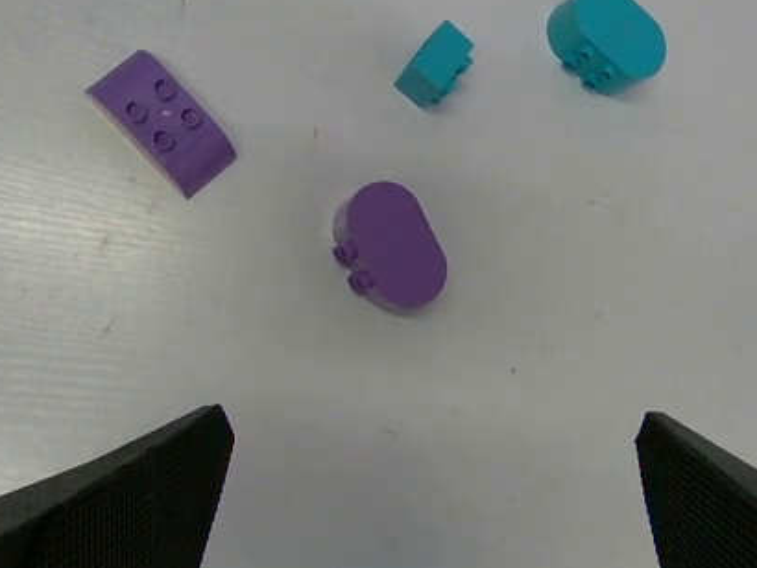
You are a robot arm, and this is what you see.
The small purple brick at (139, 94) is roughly 0.032 m across.
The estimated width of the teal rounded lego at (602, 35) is 0.059 m.
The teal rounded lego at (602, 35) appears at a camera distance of 0.385 m.
